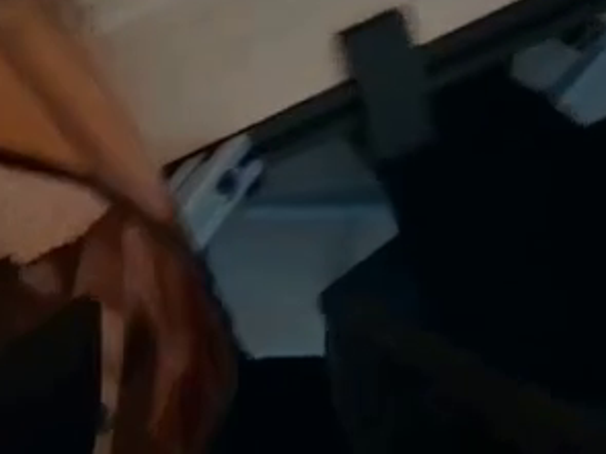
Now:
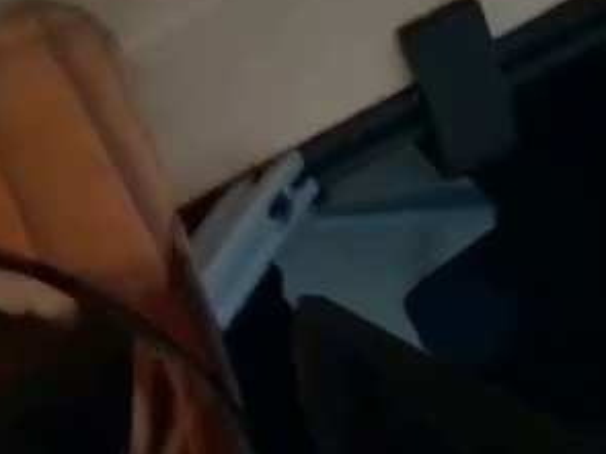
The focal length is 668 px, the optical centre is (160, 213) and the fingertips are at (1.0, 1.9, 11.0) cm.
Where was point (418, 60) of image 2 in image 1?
[355, 58]
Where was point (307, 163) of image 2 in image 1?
[253, 145]
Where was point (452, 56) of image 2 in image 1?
[386, 56]
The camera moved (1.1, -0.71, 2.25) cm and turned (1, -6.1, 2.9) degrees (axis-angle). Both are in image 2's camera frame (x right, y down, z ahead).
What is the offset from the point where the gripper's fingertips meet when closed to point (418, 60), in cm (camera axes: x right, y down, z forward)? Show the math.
Same point in image 1: (355, 58)
Lens distortion: small
Corrected for the turn = (355, 58) rotated by (-1, 6.1, -2.9) degrees = (426, 53)
Shift in x = 426 − 418 = 8 px, too small to triangulate
Depth by eye ≈ 20.8 cm
Right of the camera = (x − centre x) × depth / focal length = (418 − 160) × 20.8 / 668 = 8.0 cm
Down from the camera = (y − centre y) × depth / focal length = (60 − 213) × 20.8 / 668 = -4.8 cm
From the fingertips = (right, down, depth) − fingertips = (8.0, -4.8, 20.8) − (1.0, 1.9, 11.0) = (7.0, -6.7, 9.8) cm
Between the fingers? no
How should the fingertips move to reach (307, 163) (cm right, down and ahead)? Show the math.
Same point in image 1: (253, 145)
Lens distortion: small
Corrected for the turn = (253, 145) rotated by (-1, 6.1, -2.9) degrees = (323, 149)
Shift in x = 323 − 307 = 16 px
Pixels from centre = 323 − 160 = 163 px
Depth = (focal length × move right − pixels from centre × move ahead) / shift = (668 × 1.1 − 163 × 2.25) / 16 = (734.8 − 366.75) / 16 = 368.05 / 16 = 23.0 cm
Right of the camera = (x − centre x) × depth / focal length = (307 − 160) × 23.0 / 668 = 5.1 cm
Down from the camera = (y − centre y) × depth / focal length = (163 − 213) × 23.0 / 668 = -1.7 cm
From the fingertips = (right, down, depth) − fingertips = (5.1, -1.7, 23.0) − (1.0, 1.9, 11.0) = (4.1, -3.6, 12.0) cm
Between the fingers? no
